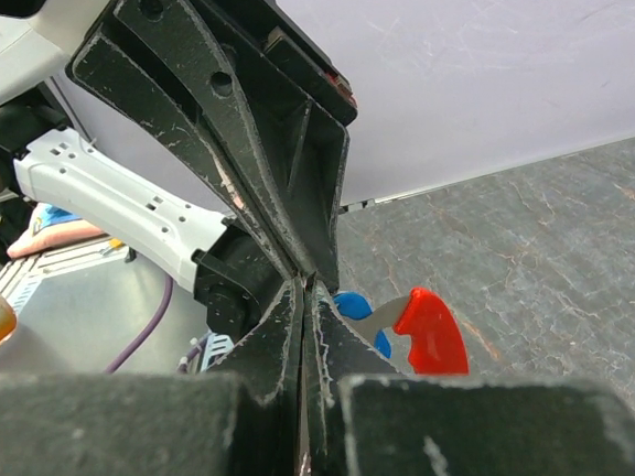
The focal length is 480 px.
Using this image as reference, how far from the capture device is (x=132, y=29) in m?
0.16

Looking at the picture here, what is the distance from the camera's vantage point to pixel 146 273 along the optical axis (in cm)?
69.6

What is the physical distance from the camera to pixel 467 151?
715 millimetres

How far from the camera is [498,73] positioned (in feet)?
2.12

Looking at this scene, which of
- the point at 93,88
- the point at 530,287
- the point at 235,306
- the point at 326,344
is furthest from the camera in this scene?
the point at 530,287

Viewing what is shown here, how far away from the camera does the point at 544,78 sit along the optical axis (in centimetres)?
65.1

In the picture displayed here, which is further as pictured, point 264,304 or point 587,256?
point 587,256

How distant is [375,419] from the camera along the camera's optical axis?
32mm

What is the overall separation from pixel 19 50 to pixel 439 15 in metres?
0.48

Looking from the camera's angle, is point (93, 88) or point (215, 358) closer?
point (93, 88)

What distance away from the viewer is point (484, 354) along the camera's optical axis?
1.407 feet

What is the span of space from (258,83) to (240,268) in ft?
0.77

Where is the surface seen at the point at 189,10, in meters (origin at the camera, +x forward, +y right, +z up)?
(0.154, -0.042, 0.075)

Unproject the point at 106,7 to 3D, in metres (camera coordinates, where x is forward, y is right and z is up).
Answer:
(0.163, -0.073, 0.080)

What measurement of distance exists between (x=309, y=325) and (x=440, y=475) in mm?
76

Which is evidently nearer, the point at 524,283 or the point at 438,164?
the point at 524,283

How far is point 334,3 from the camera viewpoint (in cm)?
59.2

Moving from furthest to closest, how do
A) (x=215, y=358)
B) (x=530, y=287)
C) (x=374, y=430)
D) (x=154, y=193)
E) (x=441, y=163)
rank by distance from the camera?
(x=441, y=163) > (x=215, y=358) > (x=530, y=287) > (x=154, y=193) > (x=374, y=430)

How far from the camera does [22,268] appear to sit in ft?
2.73

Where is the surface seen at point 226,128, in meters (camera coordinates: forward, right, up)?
(0.166, -0.032, 0.038)

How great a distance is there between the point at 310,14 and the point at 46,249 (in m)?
0.63

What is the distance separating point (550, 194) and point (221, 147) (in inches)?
20.11

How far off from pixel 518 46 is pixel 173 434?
70.4cm
